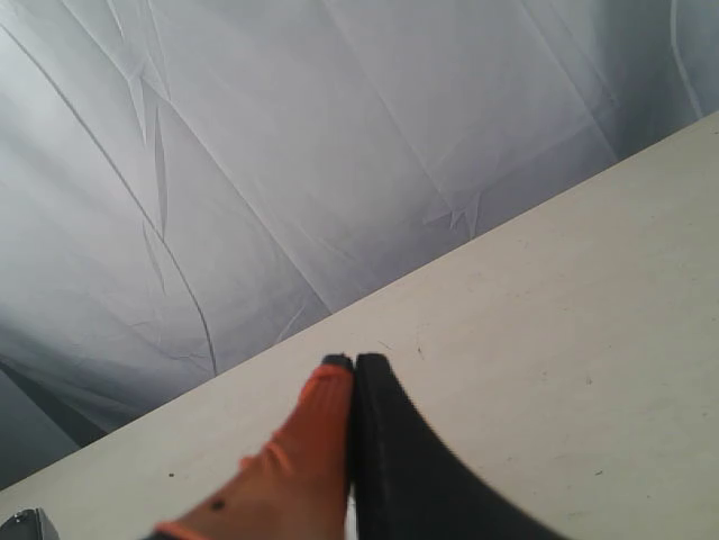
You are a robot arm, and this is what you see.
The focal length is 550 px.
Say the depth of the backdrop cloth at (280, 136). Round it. Approx. 31 inches
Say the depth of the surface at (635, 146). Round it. Approx. 30 inches
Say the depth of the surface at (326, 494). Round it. Approx. 3 inches
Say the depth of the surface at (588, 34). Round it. Approx. 27 inches
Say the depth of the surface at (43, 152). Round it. Approx. 32 inches
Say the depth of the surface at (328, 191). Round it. Approx. 32 inches
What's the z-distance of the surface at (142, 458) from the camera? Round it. Approx. 27 inches
